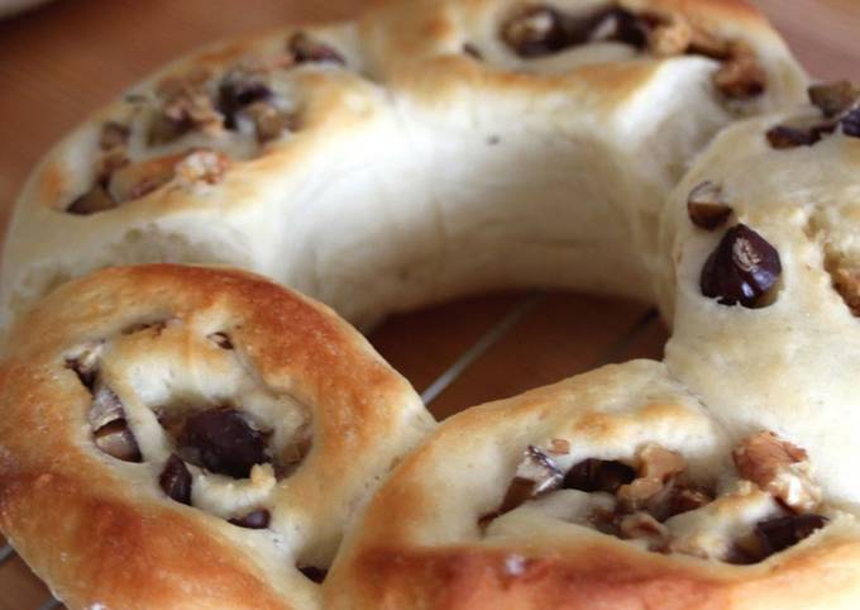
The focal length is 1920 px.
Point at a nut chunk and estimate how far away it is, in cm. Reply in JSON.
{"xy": [778, 470], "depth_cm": 29.1}
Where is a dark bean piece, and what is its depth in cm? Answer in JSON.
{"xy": [224, 442], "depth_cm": 30.5}
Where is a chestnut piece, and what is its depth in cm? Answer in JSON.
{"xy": [176, 480], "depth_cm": 30.1}
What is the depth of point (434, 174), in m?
0.379
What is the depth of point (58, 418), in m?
0.311
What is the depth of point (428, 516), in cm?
29.2
